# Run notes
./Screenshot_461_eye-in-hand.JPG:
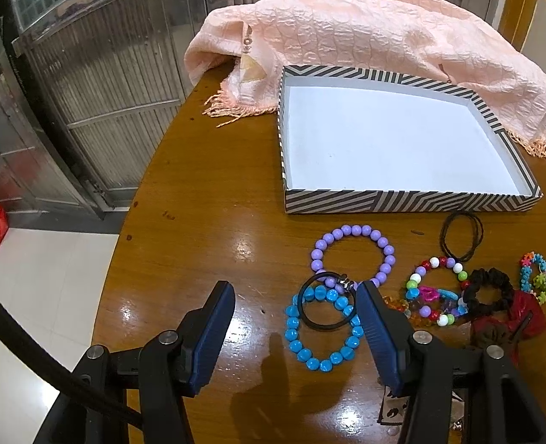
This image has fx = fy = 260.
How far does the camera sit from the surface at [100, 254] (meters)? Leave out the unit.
1.164
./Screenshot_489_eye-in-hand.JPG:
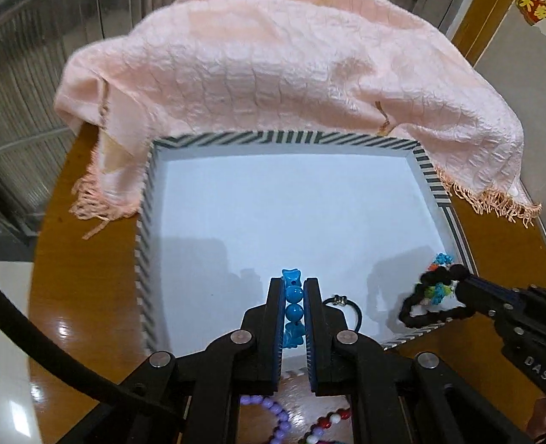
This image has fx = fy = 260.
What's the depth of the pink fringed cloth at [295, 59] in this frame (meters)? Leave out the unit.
0.238
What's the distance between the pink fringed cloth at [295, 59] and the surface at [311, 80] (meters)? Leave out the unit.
0.028
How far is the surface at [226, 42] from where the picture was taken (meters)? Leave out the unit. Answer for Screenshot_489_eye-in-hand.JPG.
0.220
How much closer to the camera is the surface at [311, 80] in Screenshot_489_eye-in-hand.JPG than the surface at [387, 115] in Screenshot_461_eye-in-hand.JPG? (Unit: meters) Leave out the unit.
0.062
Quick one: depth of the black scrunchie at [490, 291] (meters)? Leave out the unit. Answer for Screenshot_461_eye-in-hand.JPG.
0.182
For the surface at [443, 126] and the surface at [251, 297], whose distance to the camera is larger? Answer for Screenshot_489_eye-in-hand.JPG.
surface at [443, 126]
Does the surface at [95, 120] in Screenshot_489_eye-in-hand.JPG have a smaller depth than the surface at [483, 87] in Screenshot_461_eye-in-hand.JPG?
yes
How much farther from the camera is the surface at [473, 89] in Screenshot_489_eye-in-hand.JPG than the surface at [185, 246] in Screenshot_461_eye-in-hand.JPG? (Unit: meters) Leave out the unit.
0.041
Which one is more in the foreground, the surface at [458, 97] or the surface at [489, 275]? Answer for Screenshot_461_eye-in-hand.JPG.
surface at [489, 275]
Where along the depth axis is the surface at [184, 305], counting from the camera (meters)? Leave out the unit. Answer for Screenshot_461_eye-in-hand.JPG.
0.203
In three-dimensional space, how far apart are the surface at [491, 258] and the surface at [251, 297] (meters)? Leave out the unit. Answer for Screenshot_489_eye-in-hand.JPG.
0.346
